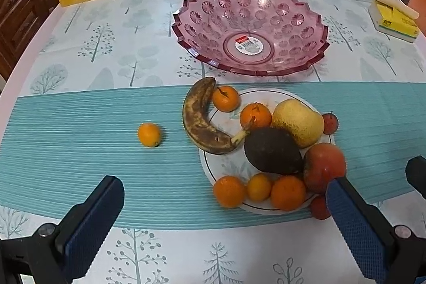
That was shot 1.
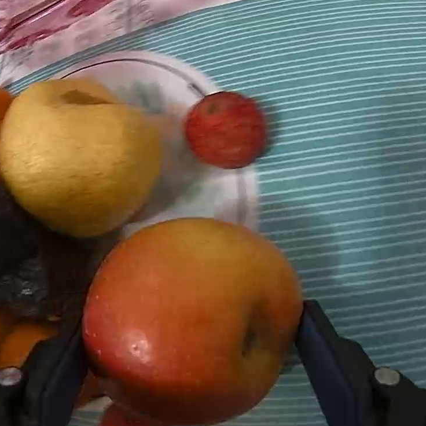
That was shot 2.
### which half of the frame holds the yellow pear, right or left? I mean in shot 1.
right

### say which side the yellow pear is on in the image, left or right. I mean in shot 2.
left

